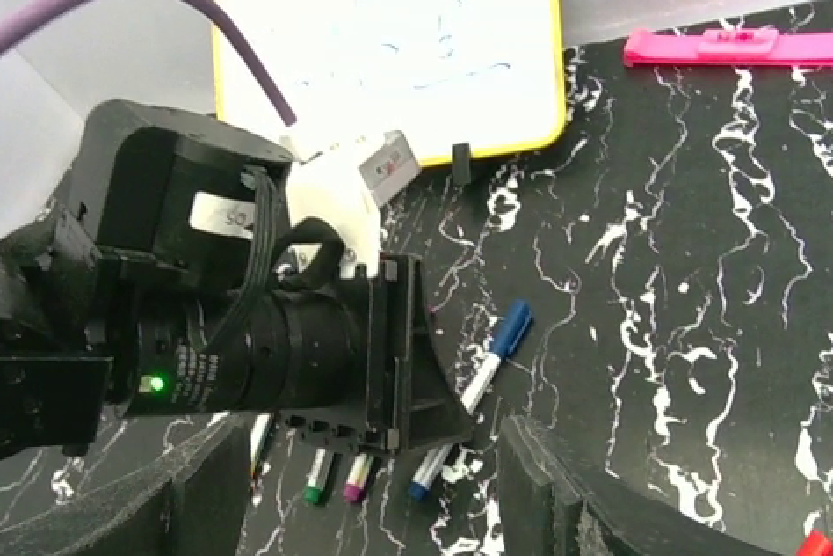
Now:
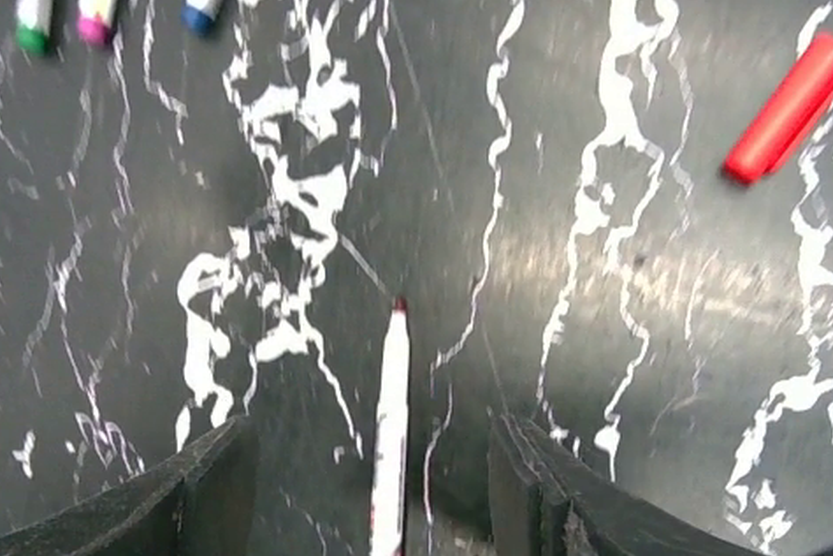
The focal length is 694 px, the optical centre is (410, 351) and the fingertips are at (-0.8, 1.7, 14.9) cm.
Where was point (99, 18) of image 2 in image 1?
[356, 487]
